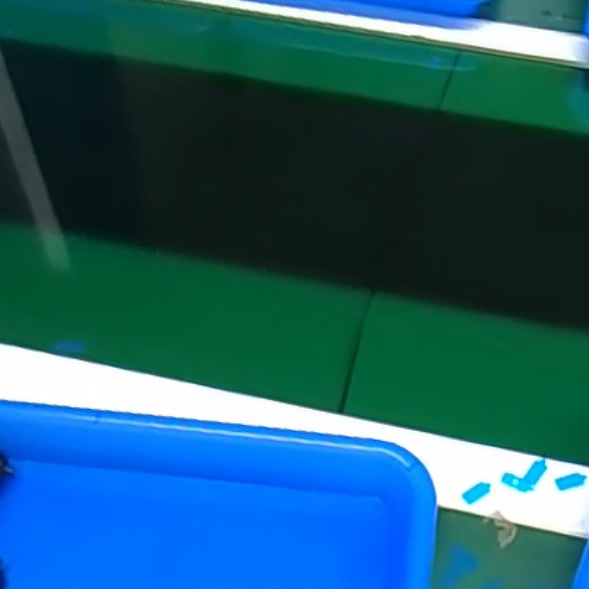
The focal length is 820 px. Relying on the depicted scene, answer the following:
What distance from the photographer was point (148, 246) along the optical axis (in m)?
1.112

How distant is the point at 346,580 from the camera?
0.369 m

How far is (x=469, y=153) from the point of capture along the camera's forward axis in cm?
111.3

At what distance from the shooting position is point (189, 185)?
109.4 centimetres

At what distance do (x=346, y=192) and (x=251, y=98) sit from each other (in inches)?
6.84

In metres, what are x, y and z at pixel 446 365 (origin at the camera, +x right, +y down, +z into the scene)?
(0.210, 0.098, 1.109)

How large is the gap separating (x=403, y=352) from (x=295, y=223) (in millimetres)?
231

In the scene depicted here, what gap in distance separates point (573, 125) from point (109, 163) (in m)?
0.594

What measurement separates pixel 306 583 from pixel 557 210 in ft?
2.796

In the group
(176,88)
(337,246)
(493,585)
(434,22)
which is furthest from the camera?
(337,246)

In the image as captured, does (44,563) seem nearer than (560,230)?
Yes

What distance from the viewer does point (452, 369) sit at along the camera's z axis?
1104 mm

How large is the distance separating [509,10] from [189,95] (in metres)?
0.442

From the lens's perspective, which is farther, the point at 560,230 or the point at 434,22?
the point at 560,230

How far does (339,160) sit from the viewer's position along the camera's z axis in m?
1.103

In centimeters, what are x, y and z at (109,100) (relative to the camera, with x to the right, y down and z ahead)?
(-21.1, -22.4, 99.9)

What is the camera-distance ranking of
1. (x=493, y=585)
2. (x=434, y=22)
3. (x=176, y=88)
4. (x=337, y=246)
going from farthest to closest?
1. (x=337, y=246)
2. (x=176, y=88)
3. (x=434, y=22)
4. (x=493, y=585)

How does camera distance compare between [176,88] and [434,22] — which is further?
[176,88]

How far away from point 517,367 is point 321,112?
42.3 centimetres

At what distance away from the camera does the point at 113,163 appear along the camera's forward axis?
1.044m

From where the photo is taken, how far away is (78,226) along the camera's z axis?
1.045 meters

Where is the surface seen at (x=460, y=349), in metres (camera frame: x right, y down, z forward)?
(0.228, 0.075, 1.094)

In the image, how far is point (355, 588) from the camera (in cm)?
36.5
